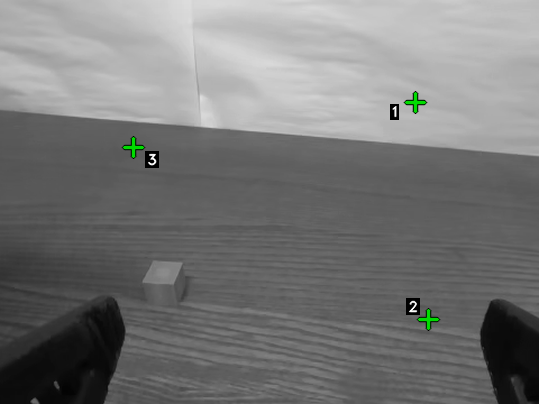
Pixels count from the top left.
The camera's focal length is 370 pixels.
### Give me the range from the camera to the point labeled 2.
307 mm

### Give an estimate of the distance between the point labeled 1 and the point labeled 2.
384 mm

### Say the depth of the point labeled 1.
571 mm

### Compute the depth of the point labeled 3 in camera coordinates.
588 mm

